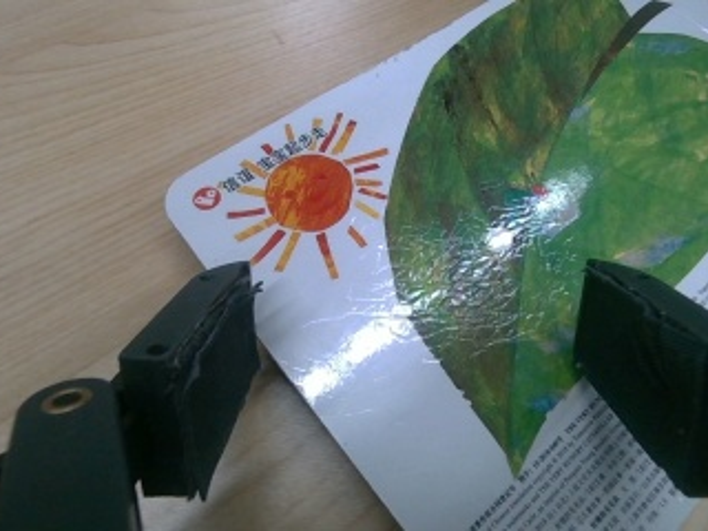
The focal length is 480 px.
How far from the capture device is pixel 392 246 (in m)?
0.100

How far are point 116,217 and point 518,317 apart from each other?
104 mm

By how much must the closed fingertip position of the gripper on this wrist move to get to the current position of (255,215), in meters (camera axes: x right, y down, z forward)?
(-0.036, -0.019, 0.003)

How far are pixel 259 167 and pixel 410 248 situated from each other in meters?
0.048

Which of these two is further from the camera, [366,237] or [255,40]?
[255,40]

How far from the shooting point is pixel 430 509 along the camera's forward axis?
0.080 m

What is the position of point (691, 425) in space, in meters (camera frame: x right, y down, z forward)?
(0.045, 0.021, 0.063)

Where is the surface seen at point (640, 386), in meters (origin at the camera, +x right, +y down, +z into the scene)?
(0.044, 0.019, 0.073)

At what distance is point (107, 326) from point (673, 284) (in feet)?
0.418

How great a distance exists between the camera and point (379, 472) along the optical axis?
83 mm

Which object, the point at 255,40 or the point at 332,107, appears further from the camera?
the point at 255,40

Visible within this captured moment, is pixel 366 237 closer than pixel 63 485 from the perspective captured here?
No

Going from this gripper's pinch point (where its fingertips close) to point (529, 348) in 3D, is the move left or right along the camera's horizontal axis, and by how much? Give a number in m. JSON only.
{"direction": "right", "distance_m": 0.021}

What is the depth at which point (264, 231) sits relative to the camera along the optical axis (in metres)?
0.112

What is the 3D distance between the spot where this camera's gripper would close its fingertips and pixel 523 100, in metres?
0.060

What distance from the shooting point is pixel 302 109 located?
133 mm

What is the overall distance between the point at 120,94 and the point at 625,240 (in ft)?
0.479

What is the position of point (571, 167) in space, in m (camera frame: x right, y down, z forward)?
(0.051, -0.023, 0.111)

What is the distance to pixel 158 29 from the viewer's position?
16.2cm

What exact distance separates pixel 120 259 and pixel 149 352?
0.069 m

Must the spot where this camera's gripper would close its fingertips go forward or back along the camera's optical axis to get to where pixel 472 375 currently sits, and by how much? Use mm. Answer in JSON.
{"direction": "back", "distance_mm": 24}

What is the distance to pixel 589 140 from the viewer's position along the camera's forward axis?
116 millimetres

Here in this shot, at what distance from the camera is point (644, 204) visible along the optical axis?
106mm

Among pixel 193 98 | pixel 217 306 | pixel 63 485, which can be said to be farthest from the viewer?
pixel 193 98

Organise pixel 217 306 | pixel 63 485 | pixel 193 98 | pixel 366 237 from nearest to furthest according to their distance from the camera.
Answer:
pixel 63 485 < pixel 217 306 < pixel 366 237 < pixel 193 98

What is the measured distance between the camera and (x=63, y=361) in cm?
11.1

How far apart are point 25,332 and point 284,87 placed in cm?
9.9
